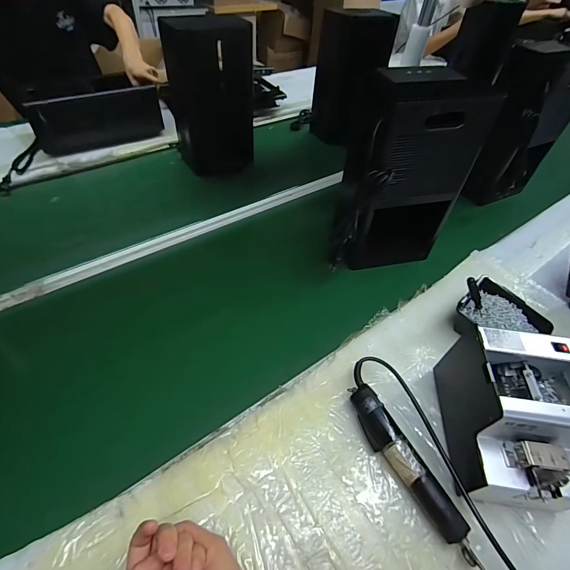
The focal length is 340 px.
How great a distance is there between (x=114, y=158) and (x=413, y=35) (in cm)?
142.4

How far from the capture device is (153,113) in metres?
1.02

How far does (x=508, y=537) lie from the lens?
42.5 cm

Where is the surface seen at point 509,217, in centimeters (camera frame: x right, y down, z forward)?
(60.9, -18.5, 92.2)

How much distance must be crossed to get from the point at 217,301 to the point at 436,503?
58.8 cm

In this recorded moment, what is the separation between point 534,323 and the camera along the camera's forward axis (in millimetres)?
600

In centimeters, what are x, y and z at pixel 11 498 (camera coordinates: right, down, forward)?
(-44.9, 34.8, 55.3)

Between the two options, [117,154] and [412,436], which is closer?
[412,436]

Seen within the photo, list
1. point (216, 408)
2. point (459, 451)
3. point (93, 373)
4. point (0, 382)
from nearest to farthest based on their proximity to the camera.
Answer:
point (459, 451), point (0, 382), point (93, 373), point (216, 408)

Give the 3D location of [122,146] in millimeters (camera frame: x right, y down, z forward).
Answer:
(-492, -421, 999)

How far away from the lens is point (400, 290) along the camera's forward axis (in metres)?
0.72

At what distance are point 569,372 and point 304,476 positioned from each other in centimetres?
36.7

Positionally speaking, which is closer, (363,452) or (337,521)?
(337,521)

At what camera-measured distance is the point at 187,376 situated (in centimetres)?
79.4

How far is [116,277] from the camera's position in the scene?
730 millimetres

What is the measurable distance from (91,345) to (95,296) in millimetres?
102

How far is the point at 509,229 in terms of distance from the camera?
35.48 inches

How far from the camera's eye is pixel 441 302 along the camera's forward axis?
681 mm

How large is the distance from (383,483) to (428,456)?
80 mm

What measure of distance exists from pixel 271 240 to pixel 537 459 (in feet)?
2.02

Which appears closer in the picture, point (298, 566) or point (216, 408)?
point (298, 566)

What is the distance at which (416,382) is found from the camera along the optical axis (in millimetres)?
554

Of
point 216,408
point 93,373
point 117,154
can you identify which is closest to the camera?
point 93,373
